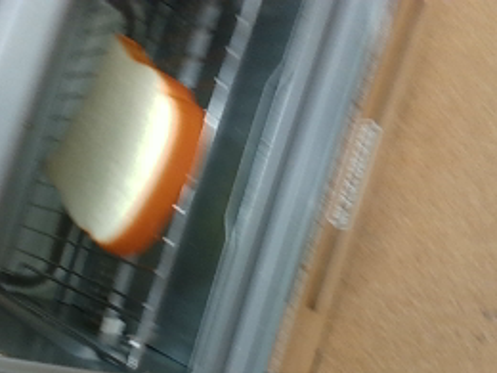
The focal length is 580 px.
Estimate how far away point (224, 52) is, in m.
0.43
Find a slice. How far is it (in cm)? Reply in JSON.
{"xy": [119, 167], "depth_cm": 32.6}
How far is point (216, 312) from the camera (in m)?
0.33
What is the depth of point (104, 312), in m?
0.43
